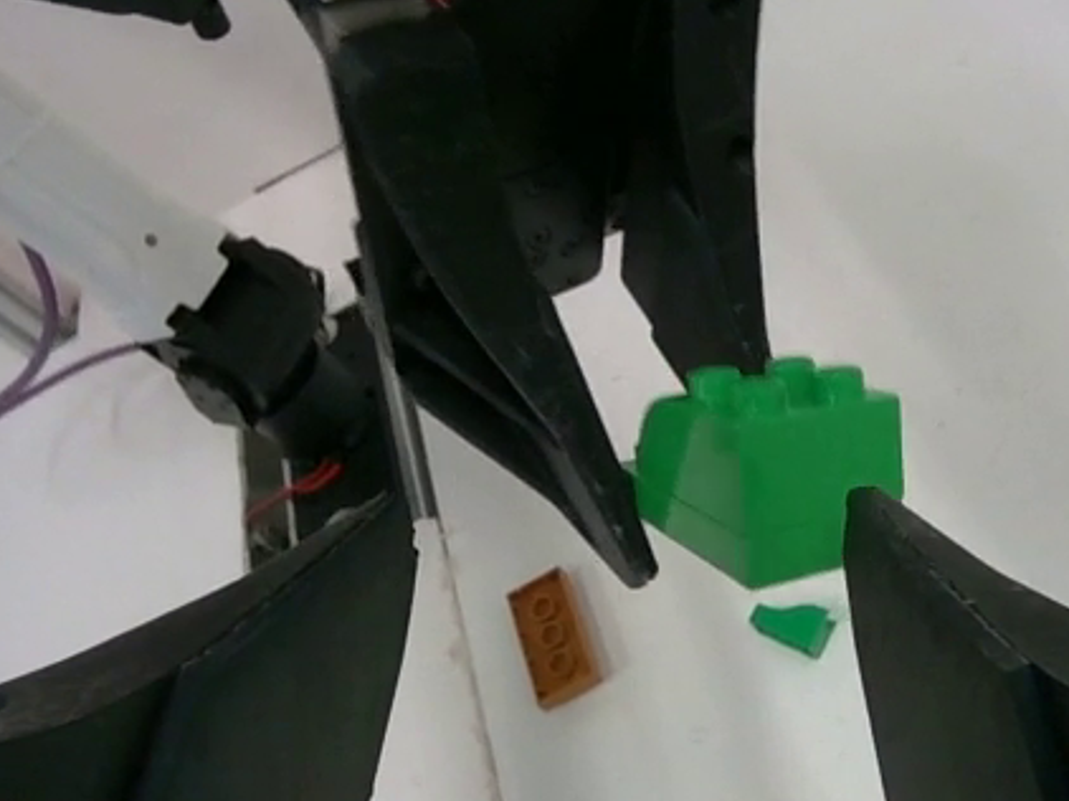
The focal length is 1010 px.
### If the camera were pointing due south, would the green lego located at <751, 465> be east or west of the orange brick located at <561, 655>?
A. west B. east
A. west

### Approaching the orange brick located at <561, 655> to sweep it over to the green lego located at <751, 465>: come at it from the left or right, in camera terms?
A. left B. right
A. left

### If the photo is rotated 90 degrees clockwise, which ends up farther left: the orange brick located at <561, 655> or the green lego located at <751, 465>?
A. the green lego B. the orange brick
B. the orange brick

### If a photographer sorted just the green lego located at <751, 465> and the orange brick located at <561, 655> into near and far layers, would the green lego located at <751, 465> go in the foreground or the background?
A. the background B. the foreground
B. the foreground

